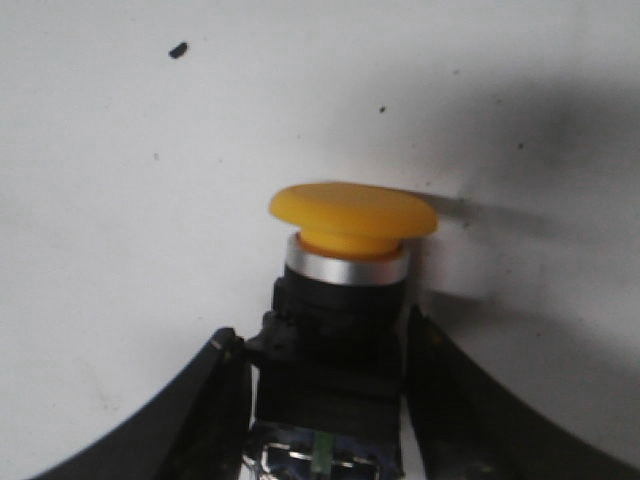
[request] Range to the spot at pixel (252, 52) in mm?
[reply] ~134 millimetres.
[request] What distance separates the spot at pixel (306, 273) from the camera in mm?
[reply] ~106 millimetres.
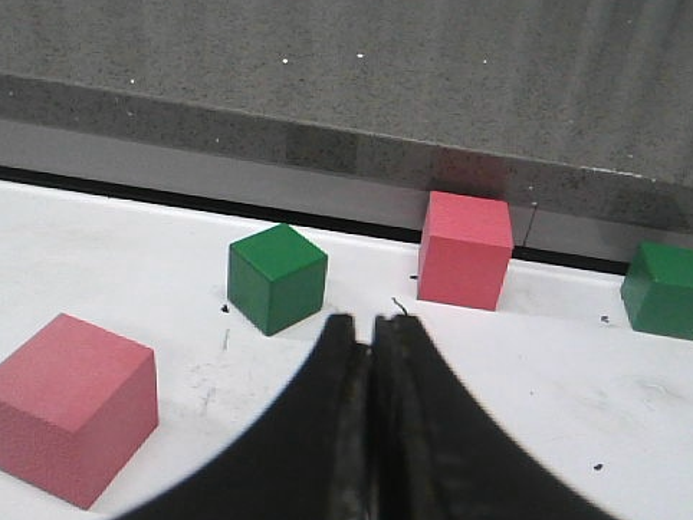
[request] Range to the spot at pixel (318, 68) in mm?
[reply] ~603 millimetres.
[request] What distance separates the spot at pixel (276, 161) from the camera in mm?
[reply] ~549 millimetres.
